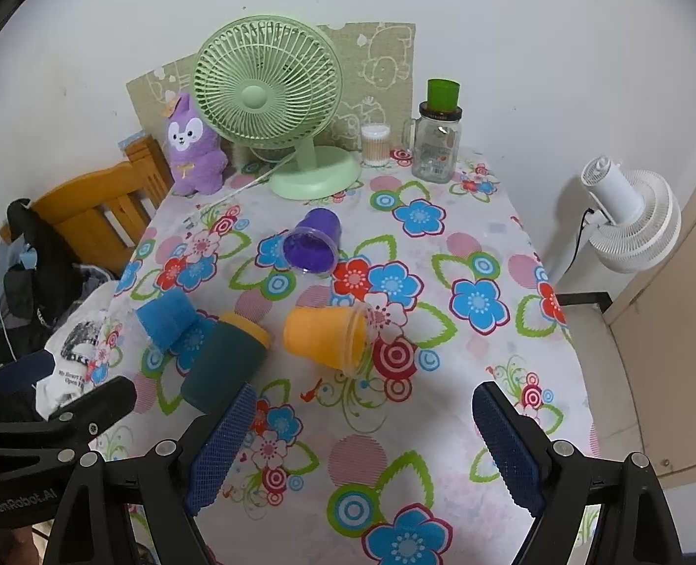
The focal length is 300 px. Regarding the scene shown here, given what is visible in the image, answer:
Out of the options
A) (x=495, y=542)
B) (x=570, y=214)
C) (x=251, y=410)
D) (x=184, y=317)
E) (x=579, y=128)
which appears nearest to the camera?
(x=251, y=410)

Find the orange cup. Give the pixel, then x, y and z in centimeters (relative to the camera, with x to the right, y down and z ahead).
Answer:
[326,337], at (-2.1, 5.2, 28.4)

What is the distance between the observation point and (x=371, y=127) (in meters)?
0.528

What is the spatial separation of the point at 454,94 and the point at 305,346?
432 millimetres

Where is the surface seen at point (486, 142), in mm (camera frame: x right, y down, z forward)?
(309, -327, 587)

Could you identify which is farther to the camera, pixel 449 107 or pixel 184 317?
pixel 449 107

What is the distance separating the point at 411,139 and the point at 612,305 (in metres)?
1.208

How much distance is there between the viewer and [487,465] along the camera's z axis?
242 mm

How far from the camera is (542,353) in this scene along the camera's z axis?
0.308m

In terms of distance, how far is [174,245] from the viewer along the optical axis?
1.591 ft

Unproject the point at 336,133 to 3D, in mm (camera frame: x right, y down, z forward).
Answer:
(-27, -318, 590)

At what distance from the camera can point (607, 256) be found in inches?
20.30

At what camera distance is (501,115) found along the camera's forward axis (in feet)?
1.736

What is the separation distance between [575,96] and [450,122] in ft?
1.279

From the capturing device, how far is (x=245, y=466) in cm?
26.3

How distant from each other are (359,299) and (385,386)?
11.6 centimetres

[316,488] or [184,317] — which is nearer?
[316,488]

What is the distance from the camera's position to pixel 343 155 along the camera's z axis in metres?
0.559
